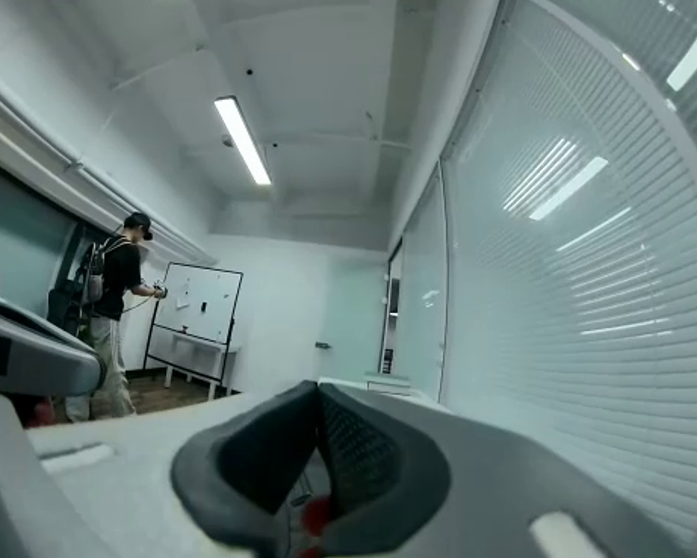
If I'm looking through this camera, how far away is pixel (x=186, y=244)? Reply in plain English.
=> 9.2 ft from the camera.
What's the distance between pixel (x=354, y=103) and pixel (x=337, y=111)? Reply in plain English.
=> My estimate is 0.7 ft.
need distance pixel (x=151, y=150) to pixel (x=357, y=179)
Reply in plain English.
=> It comes to 9.6 ft.
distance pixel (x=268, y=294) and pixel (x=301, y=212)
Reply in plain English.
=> Somewhere around 4.8 ft.
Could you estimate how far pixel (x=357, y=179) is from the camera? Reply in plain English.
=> Somewhere near 10.9 ft.
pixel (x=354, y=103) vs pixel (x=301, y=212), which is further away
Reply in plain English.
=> Pixel (x=301, y=212) is the more distant one.
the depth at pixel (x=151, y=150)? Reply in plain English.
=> Its depth is about 6.6 ft.
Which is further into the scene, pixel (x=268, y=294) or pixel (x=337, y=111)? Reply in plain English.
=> Pixel (x=268, y=294) is more distant.
